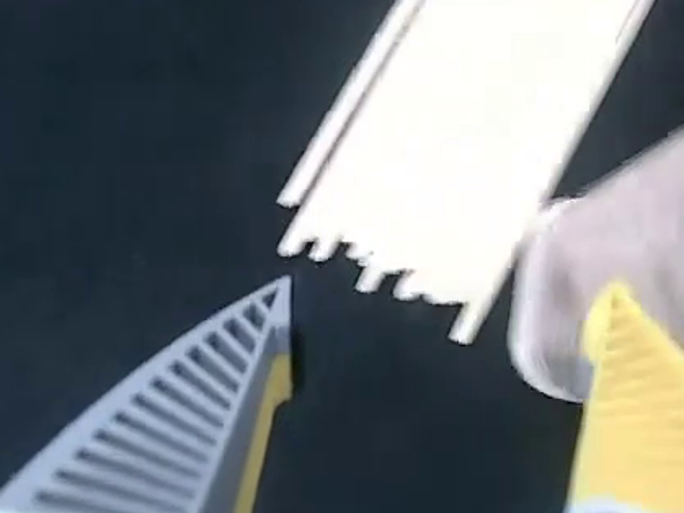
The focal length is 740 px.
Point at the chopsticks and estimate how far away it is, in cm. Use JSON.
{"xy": [493, 75], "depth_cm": 28.9}
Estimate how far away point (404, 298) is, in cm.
27.7
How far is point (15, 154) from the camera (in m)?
0.293
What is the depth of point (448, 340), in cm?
27.4
